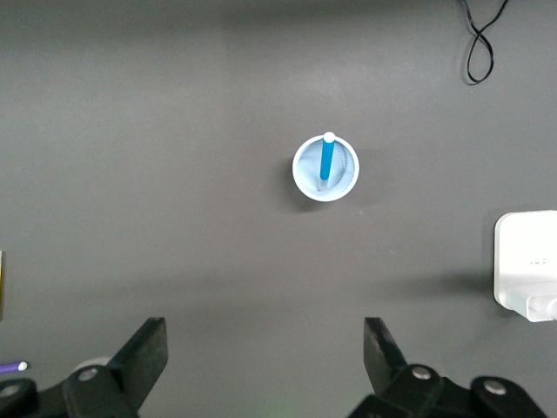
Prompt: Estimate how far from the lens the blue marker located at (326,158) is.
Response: 47.8 centimeters.

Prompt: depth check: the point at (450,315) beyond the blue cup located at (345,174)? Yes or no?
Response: Yes.

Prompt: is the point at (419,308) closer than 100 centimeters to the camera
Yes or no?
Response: Yes.

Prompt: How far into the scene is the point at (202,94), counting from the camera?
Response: 54.3 centimeters.

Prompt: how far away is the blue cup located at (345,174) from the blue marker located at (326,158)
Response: 4.9 centimeters.

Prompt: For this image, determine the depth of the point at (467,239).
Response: 57.2 centimeters.

